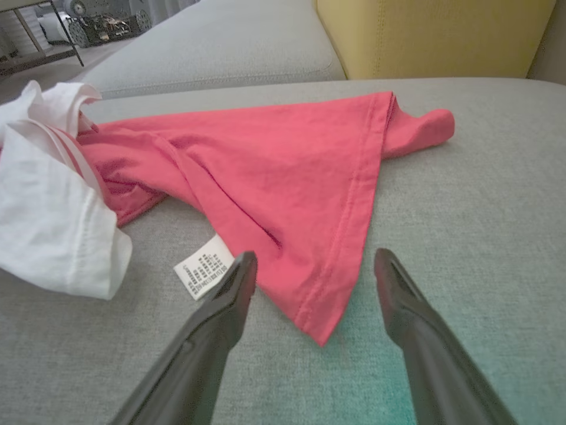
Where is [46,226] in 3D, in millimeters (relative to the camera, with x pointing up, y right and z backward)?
(-7, -109, -142)

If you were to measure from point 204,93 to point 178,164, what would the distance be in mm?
213

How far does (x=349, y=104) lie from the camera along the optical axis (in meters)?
0.254

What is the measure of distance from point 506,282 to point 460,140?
0.136m

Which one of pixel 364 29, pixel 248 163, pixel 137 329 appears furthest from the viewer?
pixel 364 29

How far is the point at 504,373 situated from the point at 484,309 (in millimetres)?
29

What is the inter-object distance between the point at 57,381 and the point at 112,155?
143mm

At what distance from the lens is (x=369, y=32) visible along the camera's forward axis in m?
0.492

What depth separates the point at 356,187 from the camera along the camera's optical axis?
18.2 cm

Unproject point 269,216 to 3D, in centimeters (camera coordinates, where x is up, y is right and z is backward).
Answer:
(-0.2, -0.8, -16.7)

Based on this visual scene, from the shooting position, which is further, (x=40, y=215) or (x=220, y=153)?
(x=220, y=153)

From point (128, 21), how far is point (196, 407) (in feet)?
11.689

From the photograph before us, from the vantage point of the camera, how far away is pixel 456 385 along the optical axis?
55mm

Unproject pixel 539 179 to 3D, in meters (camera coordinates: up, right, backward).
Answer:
(0.024, 0.179, -0.186)

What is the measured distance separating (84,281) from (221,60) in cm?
55.6

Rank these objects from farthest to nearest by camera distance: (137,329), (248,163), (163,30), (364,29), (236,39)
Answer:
(163,30) → (236,39) → (364,29) → (248,163) → (137,329)

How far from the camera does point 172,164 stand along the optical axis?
8.20 inches

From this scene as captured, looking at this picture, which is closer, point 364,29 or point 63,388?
point 63,388

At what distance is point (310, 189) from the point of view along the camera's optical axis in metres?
0.183

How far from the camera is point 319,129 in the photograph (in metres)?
0.235

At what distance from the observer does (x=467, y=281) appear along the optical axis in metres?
0.137

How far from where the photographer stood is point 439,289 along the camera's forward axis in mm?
136

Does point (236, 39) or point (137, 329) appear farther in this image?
point (236, 39)
